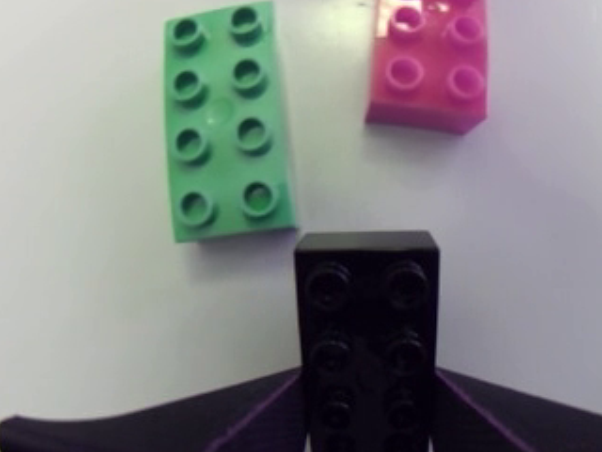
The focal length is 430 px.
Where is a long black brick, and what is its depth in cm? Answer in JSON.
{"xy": [369, 351], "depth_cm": 9.7}
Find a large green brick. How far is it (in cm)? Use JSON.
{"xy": [230, 119], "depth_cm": 9.8}
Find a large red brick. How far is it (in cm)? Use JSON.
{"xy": [427, 42], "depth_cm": 10.1}
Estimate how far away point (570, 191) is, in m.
0.13
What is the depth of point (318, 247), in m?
0.09
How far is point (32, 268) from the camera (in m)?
0.11
